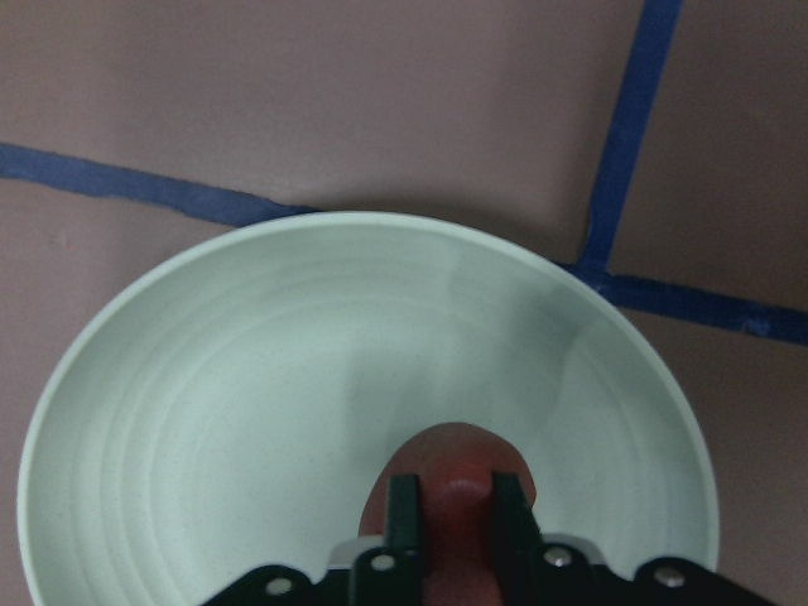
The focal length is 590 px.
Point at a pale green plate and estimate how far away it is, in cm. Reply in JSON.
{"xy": [254, 417], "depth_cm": 18.1}
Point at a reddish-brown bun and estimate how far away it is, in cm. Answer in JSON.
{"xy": [453, 480], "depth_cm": 14.6}
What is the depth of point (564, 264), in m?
0.17
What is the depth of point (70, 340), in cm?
18.3
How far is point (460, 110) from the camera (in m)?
0.16
